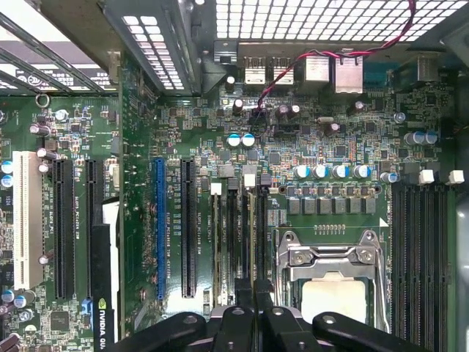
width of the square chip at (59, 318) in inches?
0.5 inches.
